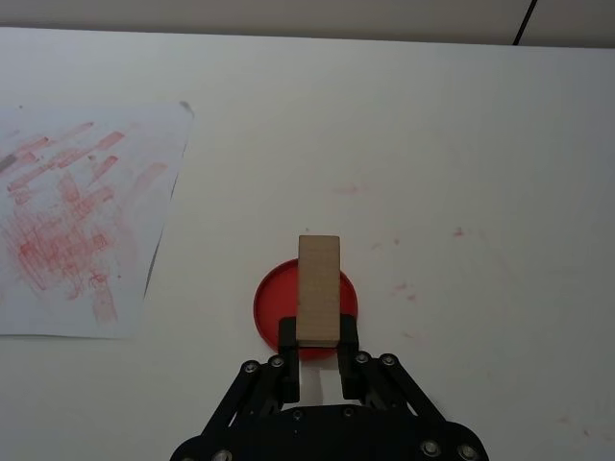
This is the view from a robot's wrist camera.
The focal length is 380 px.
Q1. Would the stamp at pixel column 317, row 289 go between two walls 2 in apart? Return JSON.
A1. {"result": true}

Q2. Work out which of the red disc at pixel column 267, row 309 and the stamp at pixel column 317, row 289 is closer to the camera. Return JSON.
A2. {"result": "stamp"}

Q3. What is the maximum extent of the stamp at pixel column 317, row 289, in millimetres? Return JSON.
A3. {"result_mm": 48}

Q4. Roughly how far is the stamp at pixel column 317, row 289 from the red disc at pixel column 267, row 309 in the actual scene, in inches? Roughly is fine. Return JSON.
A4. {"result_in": 3}

